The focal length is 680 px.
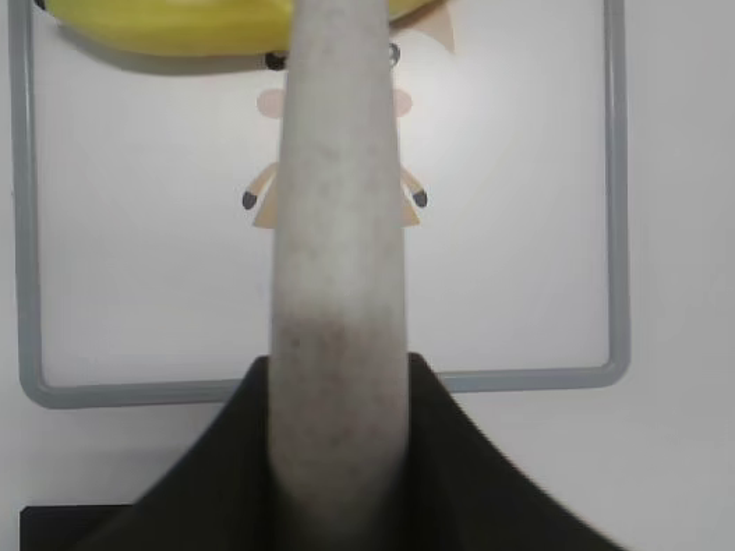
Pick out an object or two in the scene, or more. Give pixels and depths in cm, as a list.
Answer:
- banana (165,9): 21.1 cm
- handle (334,228): 8.8 cm

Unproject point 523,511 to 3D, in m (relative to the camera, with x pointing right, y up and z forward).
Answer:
(0.017, -0.025, 0.074)

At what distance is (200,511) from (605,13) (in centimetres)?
24.1

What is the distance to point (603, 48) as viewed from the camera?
0.831ft

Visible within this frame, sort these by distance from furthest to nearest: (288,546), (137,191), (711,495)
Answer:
(711,495)
(137,191)
(288,546)

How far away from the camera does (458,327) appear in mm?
252

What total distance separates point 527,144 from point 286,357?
0.185 m

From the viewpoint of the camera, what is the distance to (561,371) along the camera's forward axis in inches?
10.06

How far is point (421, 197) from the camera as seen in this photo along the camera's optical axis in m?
0.249

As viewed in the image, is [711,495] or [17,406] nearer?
[17,406]

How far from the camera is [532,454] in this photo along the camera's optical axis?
0.261 meters

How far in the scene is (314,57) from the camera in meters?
0.094

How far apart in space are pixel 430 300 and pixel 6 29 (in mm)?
179

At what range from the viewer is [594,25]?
0.252 metres

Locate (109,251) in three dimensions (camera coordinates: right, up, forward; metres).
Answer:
(-0.092, 0.008, 0.241)

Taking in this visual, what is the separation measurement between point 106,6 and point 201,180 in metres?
0.063

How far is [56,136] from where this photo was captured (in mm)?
239

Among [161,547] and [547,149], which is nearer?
[161,547]
